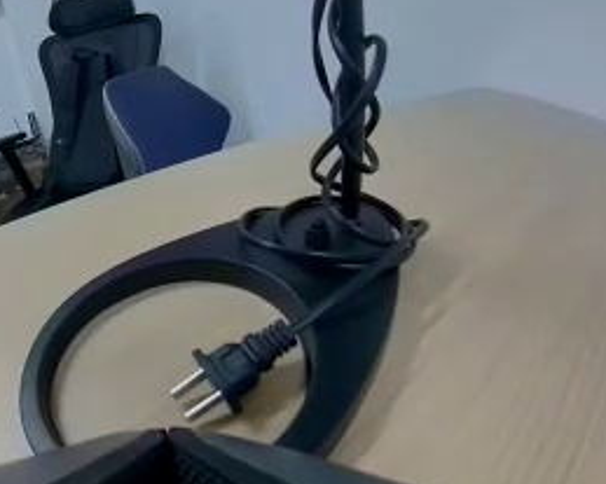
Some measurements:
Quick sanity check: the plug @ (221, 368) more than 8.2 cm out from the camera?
yes

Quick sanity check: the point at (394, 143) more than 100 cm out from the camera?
no

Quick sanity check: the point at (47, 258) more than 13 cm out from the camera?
yes

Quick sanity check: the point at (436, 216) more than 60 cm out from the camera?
no

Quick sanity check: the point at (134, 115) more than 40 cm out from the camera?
yes

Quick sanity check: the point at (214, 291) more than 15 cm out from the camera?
yes

